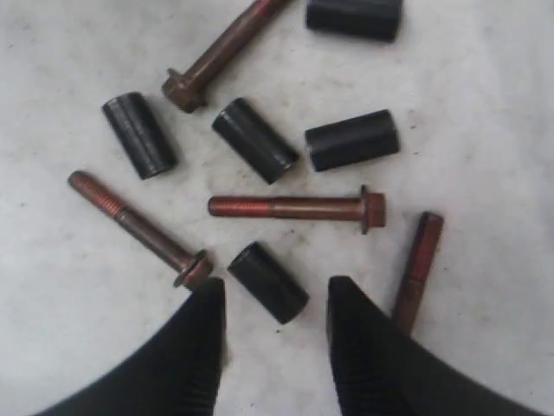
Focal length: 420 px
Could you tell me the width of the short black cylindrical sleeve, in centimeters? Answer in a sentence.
In reality, the short black cylindrical sleeve is 1.8 cm wide.
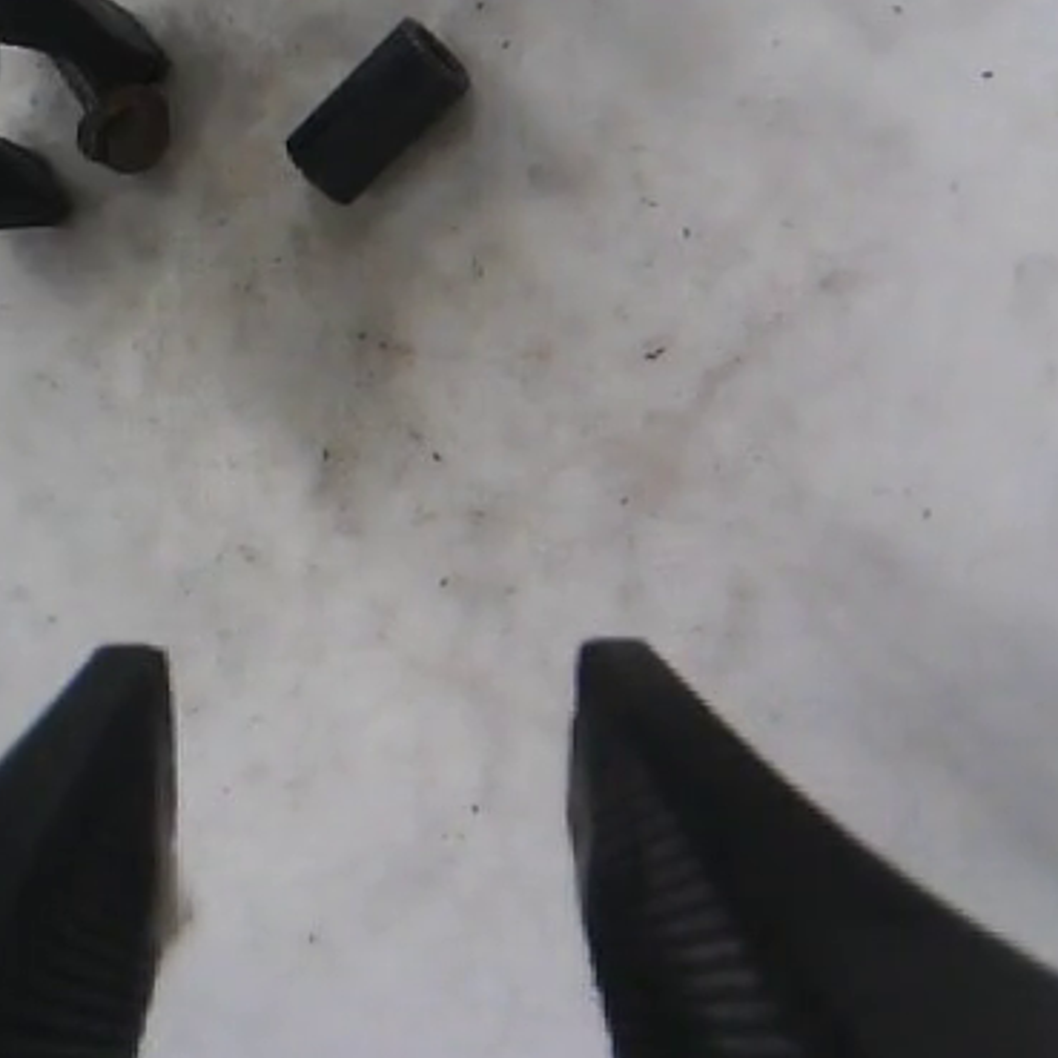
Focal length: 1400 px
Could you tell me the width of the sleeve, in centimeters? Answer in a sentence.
In reality, the sleeve is 1.8 cm wide.
